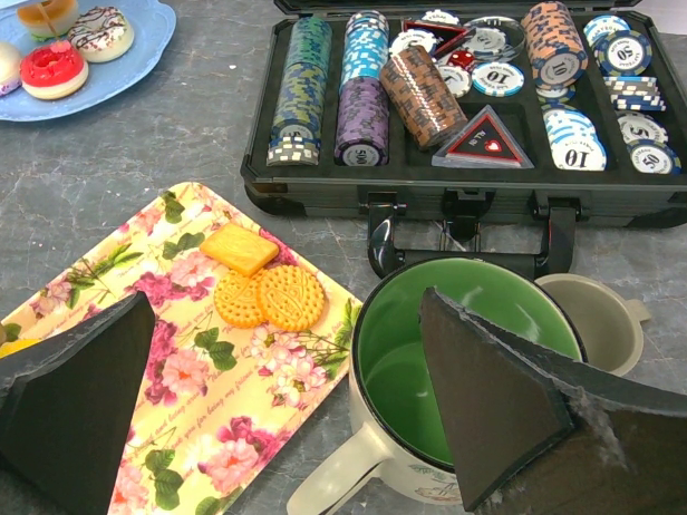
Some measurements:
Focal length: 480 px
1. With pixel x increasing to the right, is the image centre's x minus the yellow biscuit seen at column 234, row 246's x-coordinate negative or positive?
Positive
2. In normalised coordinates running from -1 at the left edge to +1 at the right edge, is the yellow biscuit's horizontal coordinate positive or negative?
Negative
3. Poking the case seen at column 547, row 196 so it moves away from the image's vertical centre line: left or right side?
Left
